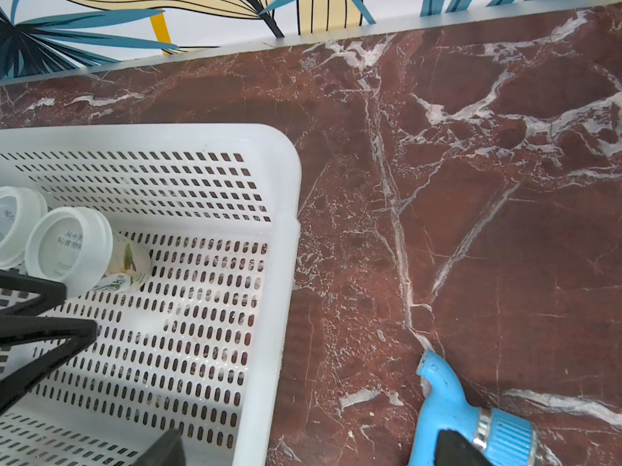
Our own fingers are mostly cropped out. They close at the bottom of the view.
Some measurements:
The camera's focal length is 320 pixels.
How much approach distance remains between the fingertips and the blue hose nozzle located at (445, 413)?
Roughly 9.1 centimeters.
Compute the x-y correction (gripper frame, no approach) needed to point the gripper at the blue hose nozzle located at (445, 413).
9.4 centimeters to the right, 9.4 centimeters down.
